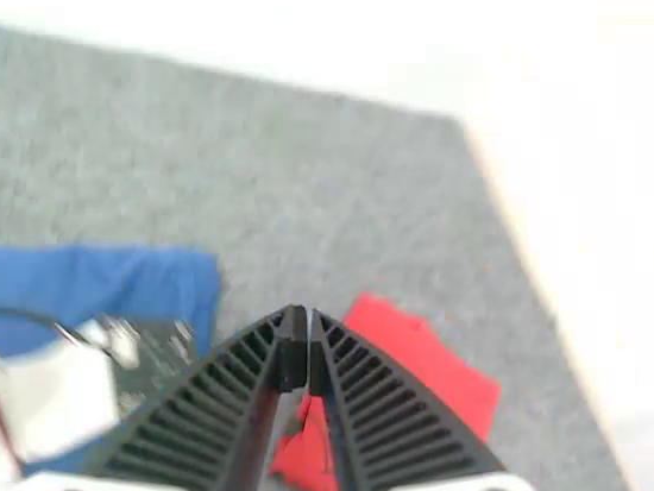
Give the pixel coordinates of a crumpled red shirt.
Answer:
(426,383)

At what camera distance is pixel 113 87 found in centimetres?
48.8

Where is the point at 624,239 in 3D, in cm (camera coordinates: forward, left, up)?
(49.2, -27.6, 0.6)

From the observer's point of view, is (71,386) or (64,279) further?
(64,279)

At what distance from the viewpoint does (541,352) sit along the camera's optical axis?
525 mm

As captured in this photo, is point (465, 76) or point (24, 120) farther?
point (465, 76)

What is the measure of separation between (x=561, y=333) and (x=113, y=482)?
55.0cm

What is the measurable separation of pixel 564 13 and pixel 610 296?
0.931ft

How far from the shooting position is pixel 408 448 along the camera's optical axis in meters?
0.09

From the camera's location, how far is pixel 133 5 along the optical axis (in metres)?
0.48

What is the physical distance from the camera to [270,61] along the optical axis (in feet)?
1.80

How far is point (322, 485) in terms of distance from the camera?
1.152ft

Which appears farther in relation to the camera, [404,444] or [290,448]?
[290,448]

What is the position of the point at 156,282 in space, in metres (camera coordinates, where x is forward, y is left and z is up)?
(0.406, 0.127, -0.027)

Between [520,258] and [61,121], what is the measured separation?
1.539 ft

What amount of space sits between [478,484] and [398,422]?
0.02m

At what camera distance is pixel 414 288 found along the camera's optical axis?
501 mm

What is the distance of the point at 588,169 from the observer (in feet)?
1.71
